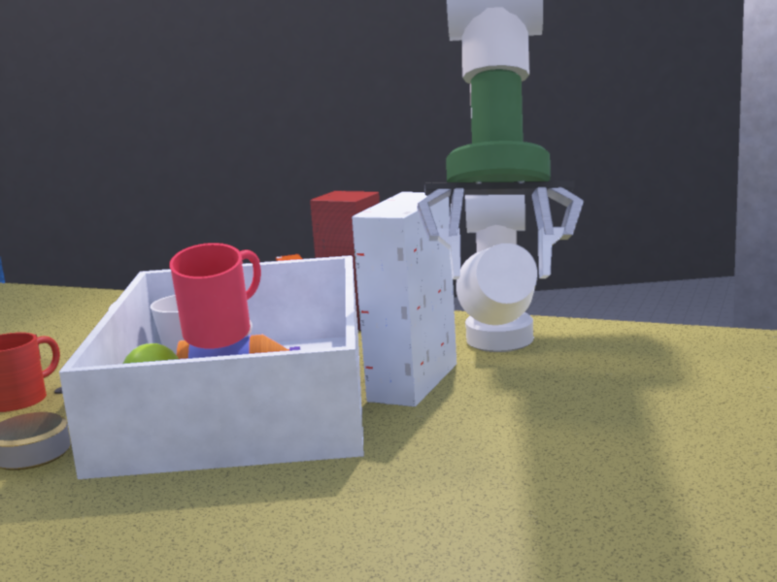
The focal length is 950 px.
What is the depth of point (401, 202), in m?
1.145
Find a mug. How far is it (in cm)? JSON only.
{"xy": [213, 297], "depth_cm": 108.7}
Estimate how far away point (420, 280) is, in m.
1.112
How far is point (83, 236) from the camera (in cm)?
387.7
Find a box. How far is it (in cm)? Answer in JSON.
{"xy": [403, 300], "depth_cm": 108.5}
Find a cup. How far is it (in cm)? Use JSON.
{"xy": [497, 284], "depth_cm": 71.7}
